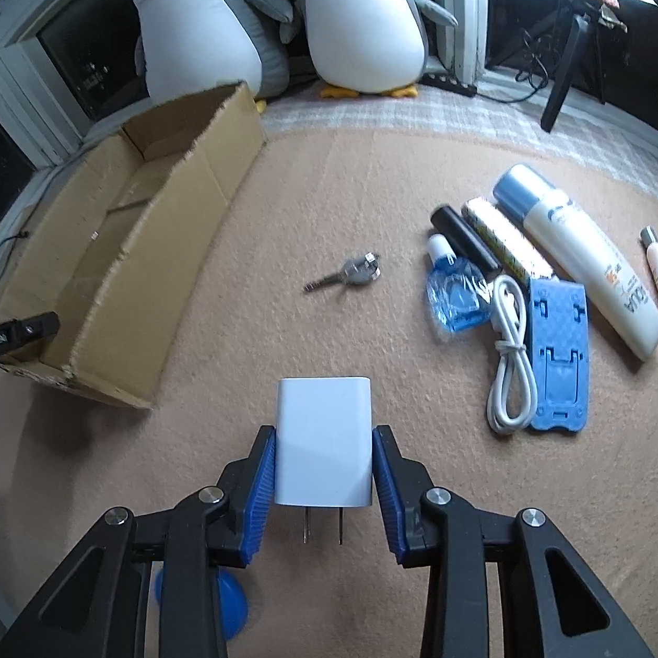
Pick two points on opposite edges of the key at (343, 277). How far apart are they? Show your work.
True size ≈ 4.5 cm
Endpoints: (305, 292), (380, 264)
Size in the image = √((380 - 305)² + (292 - 264)²) = 80 px
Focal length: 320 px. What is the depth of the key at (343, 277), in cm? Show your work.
Distance = focal length × true size / size in the image = 320 × 4.5 / 80 = 18.0 cm
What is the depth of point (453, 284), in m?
0.154
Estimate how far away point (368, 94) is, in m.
0.269
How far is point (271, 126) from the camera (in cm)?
26.6
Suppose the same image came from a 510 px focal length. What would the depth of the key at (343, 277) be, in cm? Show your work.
Distance = focal length × true size / size in the image = 510 × 4.5 / 80 = 28.7 cm
